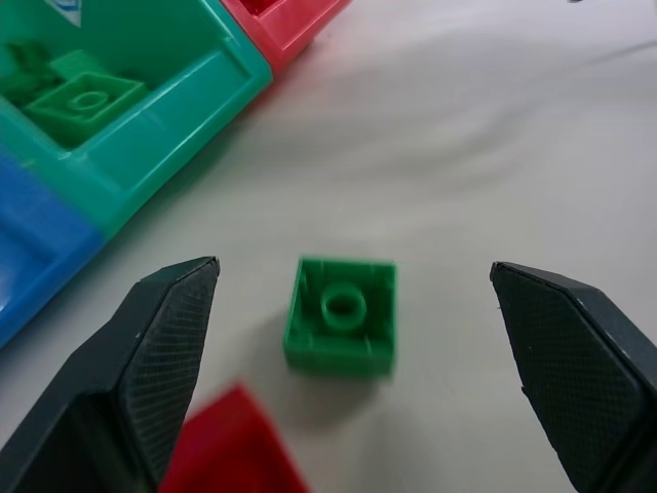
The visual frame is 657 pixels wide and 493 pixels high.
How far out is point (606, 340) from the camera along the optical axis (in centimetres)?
6.4

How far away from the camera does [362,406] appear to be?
0.13 m

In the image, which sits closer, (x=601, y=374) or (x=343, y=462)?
(x=601, y=374)

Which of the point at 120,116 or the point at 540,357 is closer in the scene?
the point at 540,357

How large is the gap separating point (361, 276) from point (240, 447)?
0.06 meters

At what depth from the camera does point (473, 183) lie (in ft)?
0.62

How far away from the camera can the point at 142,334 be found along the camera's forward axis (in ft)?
0.21

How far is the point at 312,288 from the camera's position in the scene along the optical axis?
0.458 ft

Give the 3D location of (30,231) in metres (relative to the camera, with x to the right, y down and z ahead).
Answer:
(-0.099, -0.005, 0.132)

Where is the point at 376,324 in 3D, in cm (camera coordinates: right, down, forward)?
(1.6, 2.5, 13.2)

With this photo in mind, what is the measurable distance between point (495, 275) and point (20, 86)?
0.26m

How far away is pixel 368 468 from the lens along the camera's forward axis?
11.8 centimetres

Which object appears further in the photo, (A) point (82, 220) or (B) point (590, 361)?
(A) point (82, 220)

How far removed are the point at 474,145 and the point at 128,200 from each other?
16.7cm

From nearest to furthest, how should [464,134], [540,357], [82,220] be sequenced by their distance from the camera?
[540,357]
[82,220]
[464,134]

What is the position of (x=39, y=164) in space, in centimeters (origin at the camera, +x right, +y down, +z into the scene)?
(-10.1, -2.9, 14.0)

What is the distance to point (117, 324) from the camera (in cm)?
6.6

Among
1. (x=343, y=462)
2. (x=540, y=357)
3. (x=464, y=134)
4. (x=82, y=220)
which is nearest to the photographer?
(x=540, y=357)

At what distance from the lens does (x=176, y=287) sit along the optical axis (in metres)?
0.08

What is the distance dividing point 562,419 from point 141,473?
0.243ft

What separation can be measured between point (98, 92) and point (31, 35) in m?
0.09

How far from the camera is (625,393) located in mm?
60

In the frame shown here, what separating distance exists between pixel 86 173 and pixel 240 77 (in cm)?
9.8
